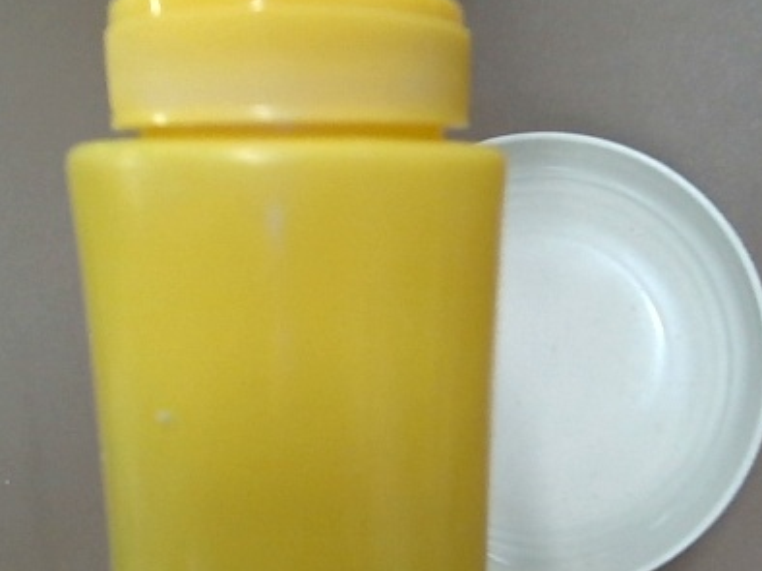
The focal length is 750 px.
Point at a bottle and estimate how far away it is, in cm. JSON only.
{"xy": [285, 459], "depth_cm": 7.3}
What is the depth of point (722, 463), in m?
0.297
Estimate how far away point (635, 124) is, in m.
0.328
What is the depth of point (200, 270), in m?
0.068
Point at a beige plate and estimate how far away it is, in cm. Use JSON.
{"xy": [641, 382], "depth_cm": 32.1}
